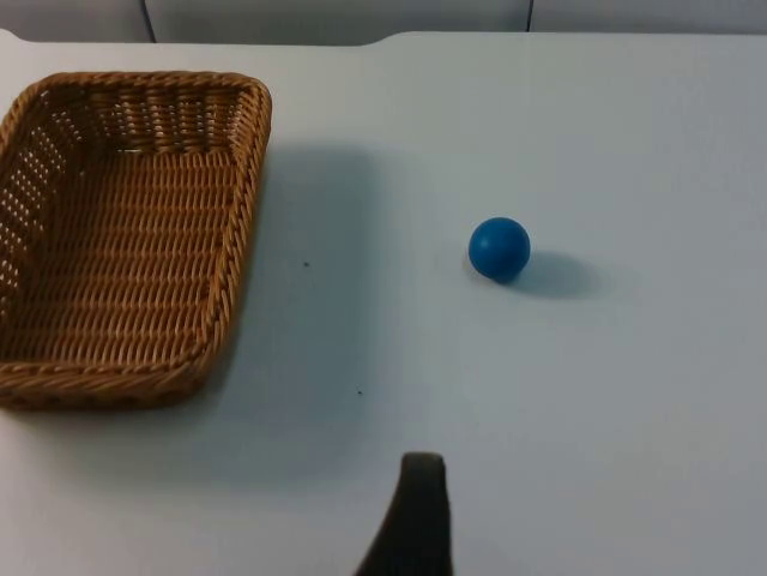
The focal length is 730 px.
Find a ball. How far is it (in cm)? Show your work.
Position in the image: (497, 249)
Edge pixels: (485, 277), (514, 219)
Span in the image = √((514 - 485)² + (277 - 219)²) = 65 px
True span ≈ 4.5 cm
Depth = focal length · true span / span in the image = 730 · 4.5 / 65 = 50.5 cm
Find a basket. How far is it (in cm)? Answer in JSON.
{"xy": [121, 228], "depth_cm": 55.2}
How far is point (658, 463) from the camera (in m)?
0.428
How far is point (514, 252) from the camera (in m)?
0.497
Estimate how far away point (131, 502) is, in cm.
41.9
